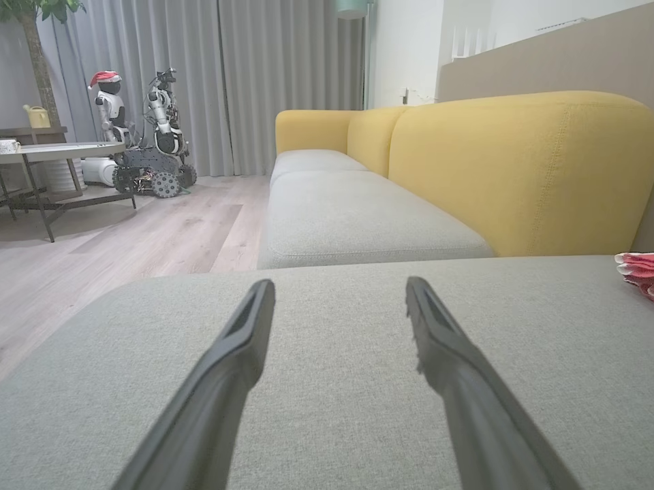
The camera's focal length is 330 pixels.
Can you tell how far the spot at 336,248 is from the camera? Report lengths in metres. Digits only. 0.753
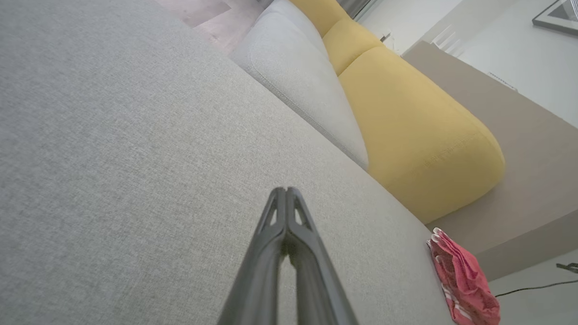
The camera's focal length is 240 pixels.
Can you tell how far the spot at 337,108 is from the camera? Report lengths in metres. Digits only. 0.865
